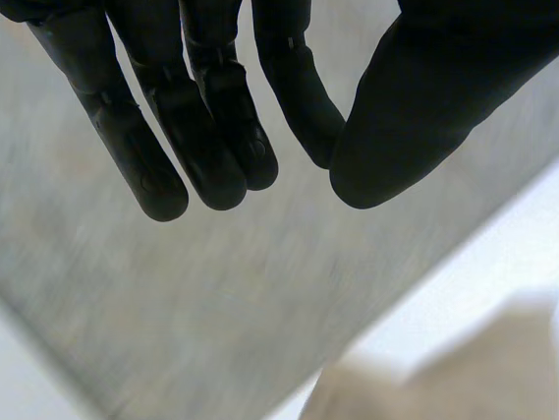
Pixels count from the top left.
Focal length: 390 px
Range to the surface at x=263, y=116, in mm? About 522 millimetres from the camera.
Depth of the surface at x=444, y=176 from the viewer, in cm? It's roughly 57.3 centimetres from the lens.
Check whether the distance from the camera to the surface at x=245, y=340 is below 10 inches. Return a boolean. False
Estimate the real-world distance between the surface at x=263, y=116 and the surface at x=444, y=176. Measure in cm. About 27.9 centimetres.
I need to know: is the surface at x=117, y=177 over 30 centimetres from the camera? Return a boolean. True
